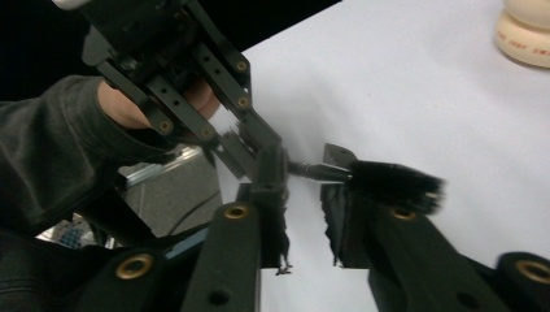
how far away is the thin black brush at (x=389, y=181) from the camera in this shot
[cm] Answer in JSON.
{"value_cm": 7.0}
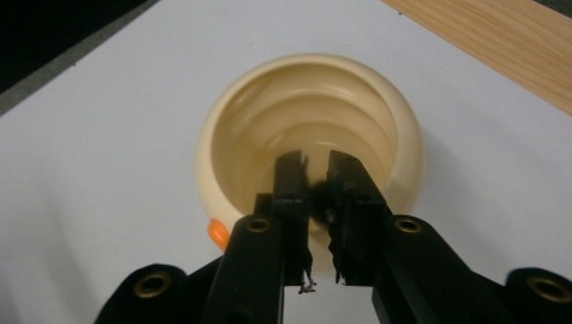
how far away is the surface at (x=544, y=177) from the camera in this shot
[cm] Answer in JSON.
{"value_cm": 19.7}
